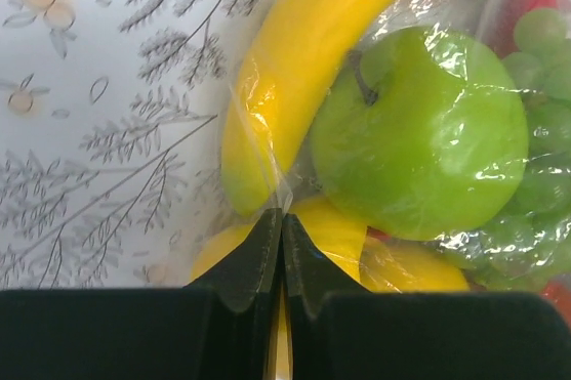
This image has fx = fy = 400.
Prompt: left or right: which way should the green fruit at (421, 155) move to be centred horizontally in the shot?
Response: left

Prompt: Can you tell me if the green fruit at (421, 155) is too wide for a gripper that opens to 190 mm? Answer yes or no.
Response: No

